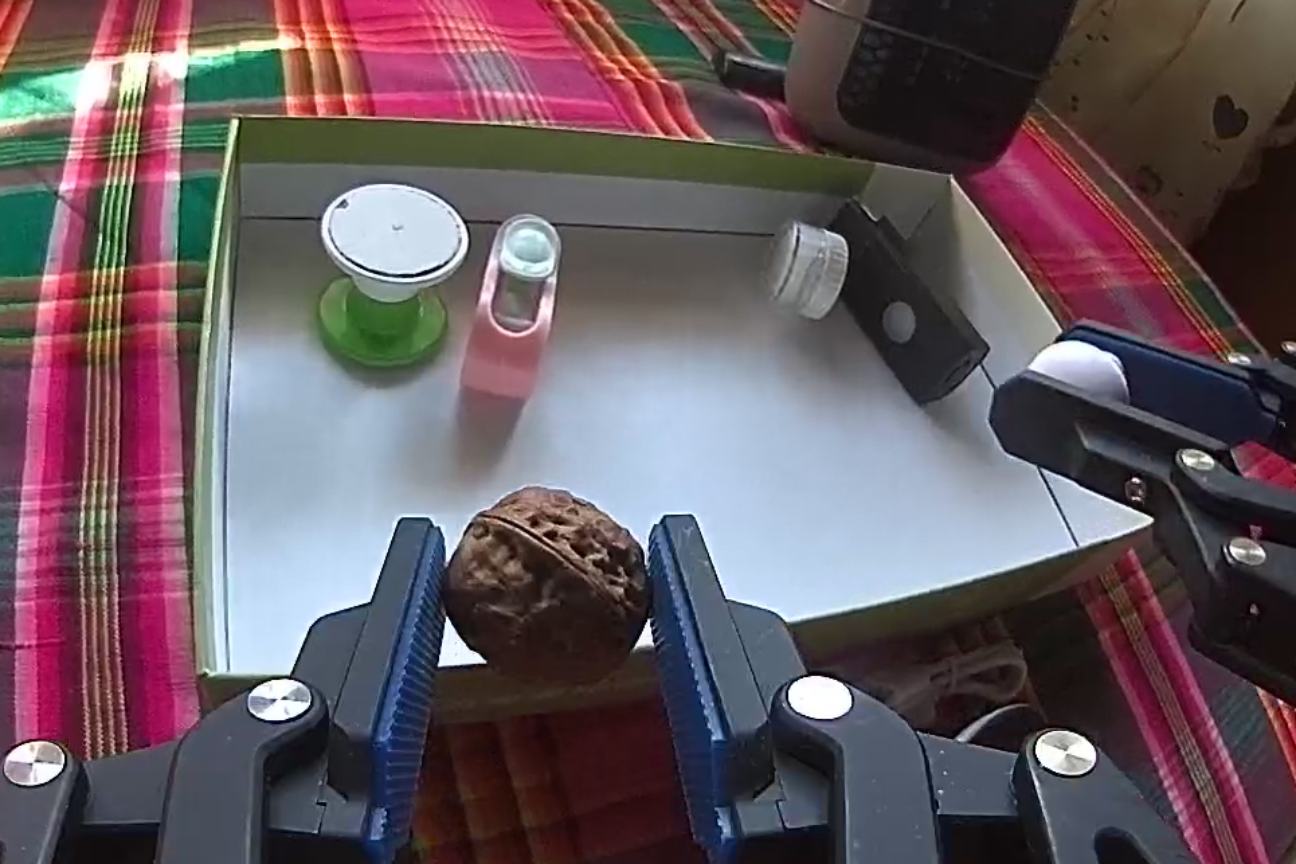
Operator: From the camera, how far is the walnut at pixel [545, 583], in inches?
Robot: 4 inches
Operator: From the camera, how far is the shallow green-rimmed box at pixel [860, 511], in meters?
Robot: 0.20 meters
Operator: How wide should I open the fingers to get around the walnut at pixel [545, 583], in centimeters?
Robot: 3 centimeters
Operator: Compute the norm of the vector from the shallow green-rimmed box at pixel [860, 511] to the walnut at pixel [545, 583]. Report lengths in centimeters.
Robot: 13 centimeters
